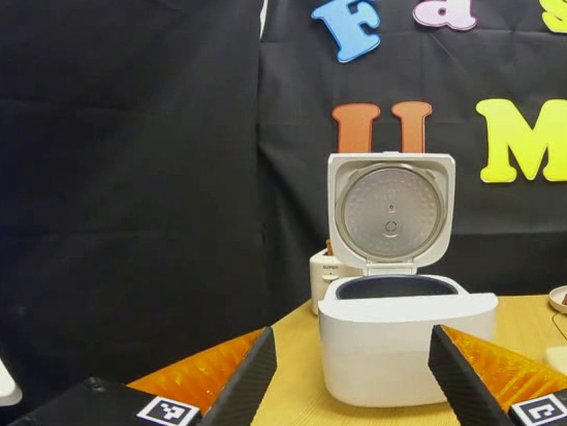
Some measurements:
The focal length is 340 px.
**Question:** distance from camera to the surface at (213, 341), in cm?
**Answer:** Around 101.3 cm.

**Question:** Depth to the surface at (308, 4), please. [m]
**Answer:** Around 1.071 m.

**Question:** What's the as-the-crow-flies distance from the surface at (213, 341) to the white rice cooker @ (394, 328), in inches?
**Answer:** Around 32.9 in.

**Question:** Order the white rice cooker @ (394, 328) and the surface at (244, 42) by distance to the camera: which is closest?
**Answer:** The white rice cooker @ (394, 328).

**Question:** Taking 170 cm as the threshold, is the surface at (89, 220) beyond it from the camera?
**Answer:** No.

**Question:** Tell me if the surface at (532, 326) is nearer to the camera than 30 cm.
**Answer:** No.

